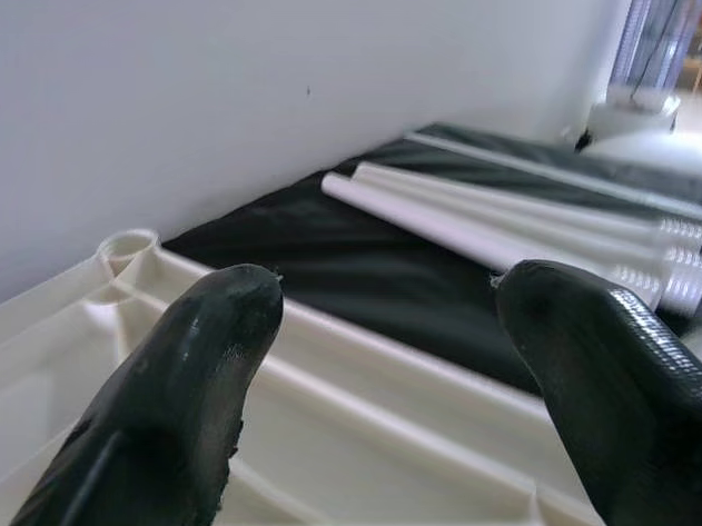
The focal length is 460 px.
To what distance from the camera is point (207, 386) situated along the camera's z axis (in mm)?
64

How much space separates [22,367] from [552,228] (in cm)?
53.1

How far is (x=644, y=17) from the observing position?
1.25 meters

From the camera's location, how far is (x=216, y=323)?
0.236 ft

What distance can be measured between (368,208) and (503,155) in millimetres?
329

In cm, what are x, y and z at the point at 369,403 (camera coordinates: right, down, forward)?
(1.3, 9.9, 31.9)

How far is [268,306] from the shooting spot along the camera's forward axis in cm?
9.1

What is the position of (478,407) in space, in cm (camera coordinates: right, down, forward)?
(8.5, 9.6, 29.8)

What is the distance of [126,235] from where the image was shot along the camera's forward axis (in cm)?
48.5

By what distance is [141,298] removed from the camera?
1.449 ft

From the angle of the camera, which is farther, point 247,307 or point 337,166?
point 337,166

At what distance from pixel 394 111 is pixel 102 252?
54.6cm

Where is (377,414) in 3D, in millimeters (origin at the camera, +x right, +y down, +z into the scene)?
(18, 104, 312)

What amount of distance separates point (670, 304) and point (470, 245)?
0.621 ft

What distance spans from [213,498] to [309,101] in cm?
65.6

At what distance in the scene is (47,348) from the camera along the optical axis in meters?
0.39

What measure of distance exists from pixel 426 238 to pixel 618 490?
0.48m

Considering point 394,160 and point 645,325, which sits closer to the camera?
point 645,325

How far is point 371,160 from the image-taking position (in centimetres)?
76.4

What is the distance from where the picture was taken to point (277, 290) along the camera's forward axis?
0.10 m

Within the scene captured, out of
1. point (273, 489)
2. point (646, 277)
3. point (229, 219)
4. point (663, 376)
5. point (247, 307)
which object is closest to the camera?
point (663, 376)

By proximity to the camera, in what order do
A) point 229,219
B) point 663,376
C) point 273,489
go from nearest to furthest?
1. point 663,376
2. point 273,489
3. point 229,219

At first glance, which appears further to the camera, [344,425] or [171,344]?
[344,425]
